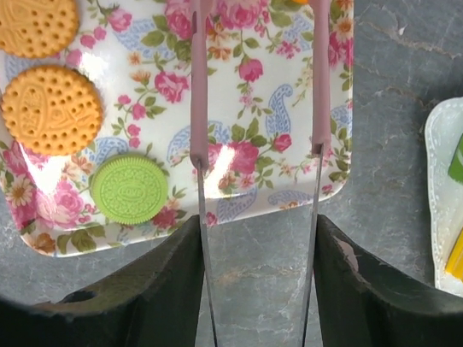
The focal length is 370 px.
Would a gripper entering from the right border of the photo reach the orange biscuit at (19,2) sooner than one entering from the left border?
no

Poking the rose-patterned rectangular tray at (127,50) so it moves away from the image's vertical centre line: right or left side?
right

